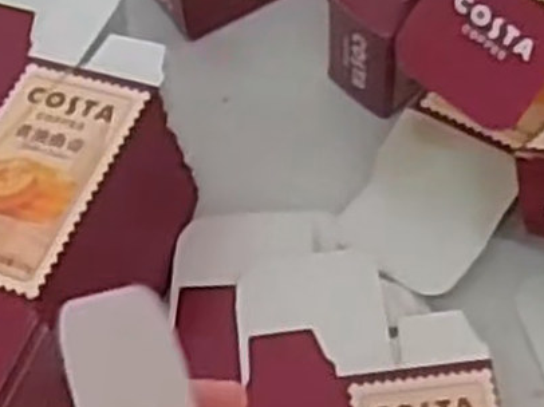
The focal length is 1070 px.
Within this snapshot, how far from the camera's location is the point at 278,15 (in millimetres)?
486

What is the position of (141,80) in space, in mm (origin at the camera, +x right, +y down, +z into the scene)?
(-47, -44, 380)

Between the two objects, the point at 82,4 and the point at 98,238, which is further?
the point at 82,4

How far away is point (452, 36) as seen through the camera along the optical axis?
0.38 meters

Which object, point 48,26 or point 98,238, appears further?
point 48,26

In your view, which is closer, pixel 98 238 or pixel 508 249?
pixel 98 238

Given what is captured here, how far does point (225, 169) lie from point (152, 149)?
0.06 meters

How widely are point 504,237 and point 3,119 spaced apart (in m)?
0.20

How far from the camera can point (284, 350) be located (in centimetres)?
38.8

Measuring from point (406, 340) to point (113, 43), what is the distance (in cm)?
15.4

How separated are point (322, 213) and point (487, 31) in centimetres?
9.6

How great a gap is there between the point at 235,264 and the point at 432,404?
0.302 feet

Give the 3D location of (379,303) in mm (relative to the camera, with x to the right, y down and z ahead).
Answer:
(40, 37, 393)

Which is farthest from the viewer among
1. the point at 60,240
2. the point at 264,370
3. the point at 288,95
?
the point at 288,95

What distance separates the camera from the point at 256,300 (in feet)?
1.31

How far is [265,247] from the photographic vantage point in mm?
414

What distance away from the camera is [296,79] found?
0.47m

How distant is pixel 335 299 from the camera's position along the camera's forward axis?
396 mm

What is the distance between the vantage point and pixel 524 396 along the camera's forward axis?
39.1 centimetres

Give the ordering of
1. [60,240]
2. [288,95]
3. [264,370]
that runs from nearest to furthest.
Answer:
[60,240] < [264,370] < [288,95]

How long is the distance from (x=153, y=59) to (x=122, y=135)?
1.44 inches

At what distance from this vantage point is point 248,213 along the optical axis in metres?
0.43

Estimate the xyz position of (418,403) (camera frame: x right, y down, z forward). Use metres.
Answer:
(0.051, 0.070, 0.372)
